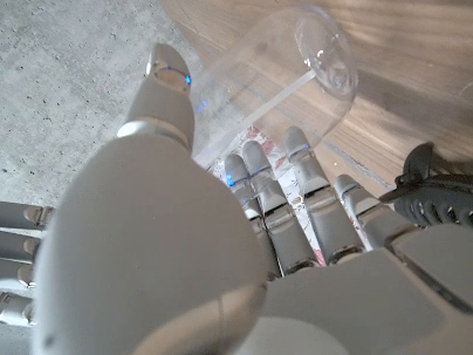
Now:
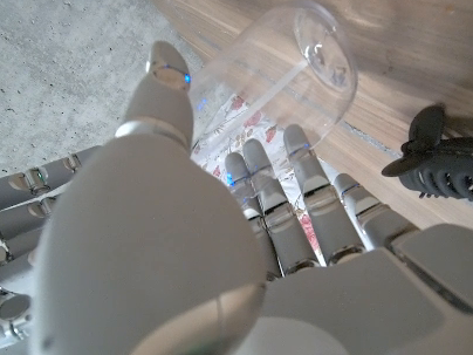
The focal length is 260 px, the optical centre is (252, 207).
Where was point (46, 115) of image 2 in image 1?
[78, 127]
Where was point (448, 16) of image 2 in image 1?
[429, 68]
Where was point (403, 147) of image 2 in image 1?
[396, 179]
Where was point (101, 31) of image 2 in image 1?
[138, 59]
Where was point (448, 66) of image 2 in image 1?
[433, 109]
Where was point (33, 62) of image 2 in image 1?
[75, 80]
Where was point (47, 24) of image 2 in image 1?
[93, 49]
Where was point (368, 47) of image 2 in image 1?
[368, 89]
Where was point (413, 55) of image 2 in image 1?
[405, 99]
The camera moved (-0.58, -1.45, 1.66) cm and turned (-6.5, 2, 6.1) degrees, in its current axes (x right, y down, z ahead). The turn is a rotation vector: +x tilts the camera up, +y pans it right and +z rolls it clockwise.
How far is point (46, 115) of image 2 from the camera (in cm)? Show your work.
Same point in image 1: (78, 127)
Lens distortion: small, but non-square pixels can throw off triangulation
Depth by eye: about 66.3 cm
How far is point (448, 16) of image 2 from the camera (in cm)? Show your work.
Same point in image 1: (429, 68)
Lens distortion: small, but non-square pixels can throw off triangulation
Depth by eye: about 11.1 cm
